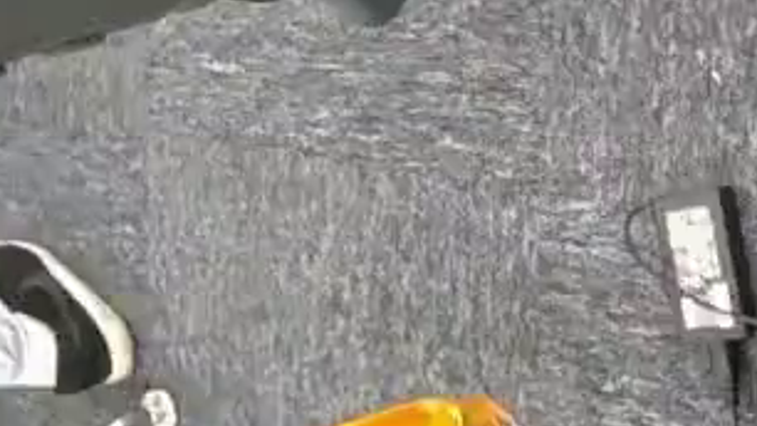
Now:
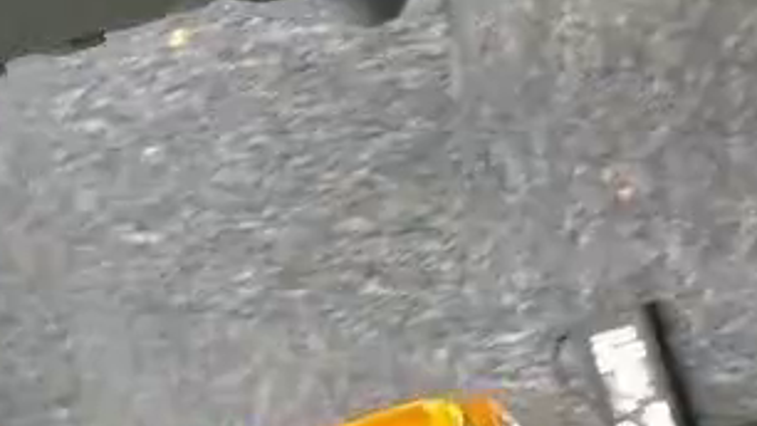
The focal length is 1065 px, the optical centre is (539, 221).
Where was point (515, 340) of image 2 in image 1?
[586, 208]
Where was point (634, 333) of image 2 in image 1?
[706, 214]
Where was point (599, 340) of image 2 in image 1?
[672, 217]
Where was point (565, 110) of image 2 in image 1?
out of view
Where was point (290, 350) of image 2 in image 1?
[359, 193]
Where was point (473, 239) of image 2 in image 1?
[556, 104]
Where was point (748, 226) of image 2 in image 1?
out of view
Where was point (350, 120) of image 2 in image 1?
out of view
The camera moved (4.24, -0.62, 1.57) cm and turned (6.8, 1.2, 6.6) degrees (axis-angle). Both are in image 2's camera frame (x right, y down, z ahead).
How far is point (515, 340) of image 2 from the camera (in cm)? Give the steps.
In image 1: (586, 208)
Lens distortion: small
With the camera's turn undone = (586, 208) rotated by (-6.8, -1.2, -6.6) degrees = (569, 330)
Shift in x = 569 − 515 = 54 px
Pixels from centre = 569 − 539 = 30 px
Depth = (focal length × move right − pixels from centre × move ahead) ÷ shift = (1065 × 4.24 − 30 × 1.57) ÷ 54 = (4515.6 − 47.1) ÷ 54 = 4468.5 ÷ 54 = 82.8 cm
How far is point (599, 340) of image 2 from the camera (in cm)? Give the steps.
In image 1: (672, 217)
Lens distortion: small
With the camera's turn undone = (672, 217) rotated by (-6.8, -1.2, -6.6) degrees = (656, 329)
Shift in x = 656 − 599 = 57 px
Pixels from centre = 656 − 539 = 117 px
Depth = (focal length × move right − pixels from centre × move ahead) ÷ shift = (1065 × 4.24 − 117 × 1.57) ÷ 57 = (4515.6 − 183.69) ÷ 57 = 4331.91 ÷ 57 = 76.0 cm
